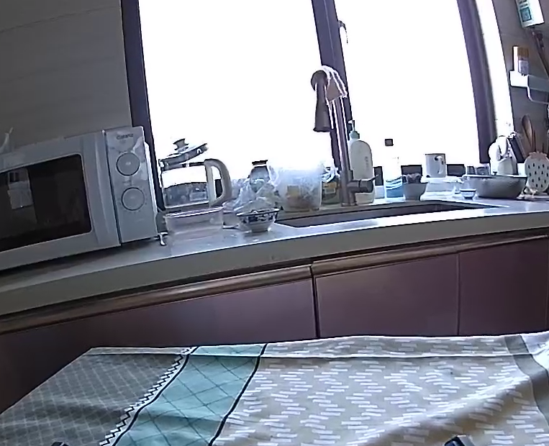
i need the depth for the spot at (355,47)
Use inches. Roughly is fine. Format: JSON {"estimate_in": 61}
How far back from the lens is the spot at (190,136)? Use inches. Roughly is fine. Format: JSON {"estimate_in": 55}
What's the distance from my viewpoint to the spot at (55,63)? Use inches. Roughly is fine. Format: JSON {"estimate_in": 45}
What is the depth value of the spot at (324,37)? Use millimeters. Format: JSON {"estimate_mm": 1497}
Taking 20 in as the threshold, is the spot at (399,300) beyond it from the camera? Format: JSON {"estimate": true}
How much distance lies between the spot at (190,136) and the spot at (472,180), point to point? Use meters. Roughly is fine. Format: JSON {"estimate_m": 0.95}
